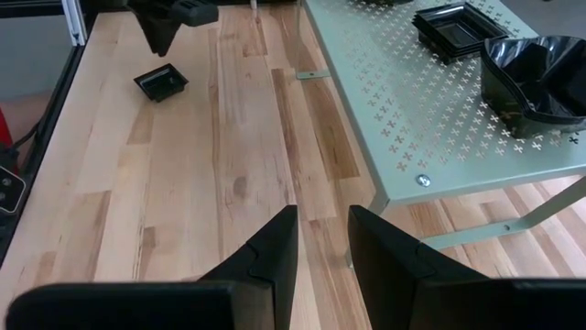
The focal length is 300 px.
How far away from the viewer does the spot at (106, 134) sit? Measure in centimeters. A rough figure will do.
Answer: Around 41 cm
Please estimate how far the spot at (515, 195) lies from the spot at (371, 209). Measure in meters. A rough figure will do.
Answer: Around 0.27 m
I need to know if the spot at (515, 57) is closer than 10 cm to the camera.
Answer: No
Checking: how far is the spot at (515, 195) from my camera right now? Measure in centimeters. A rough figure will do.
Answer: Around 37 cm
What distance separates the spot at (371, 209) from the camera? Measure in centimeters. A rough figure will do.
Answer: Around 22 cm
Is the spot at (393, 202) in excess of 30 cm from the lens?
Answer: No
